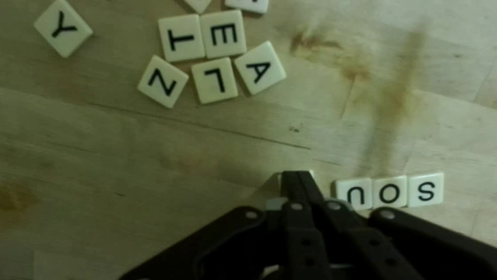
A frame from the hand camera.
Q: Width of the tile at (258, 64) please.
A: 1.9cm.
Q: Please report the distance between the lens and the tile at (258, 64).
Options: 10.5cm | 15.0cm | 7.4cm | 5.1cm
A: 15.0cm
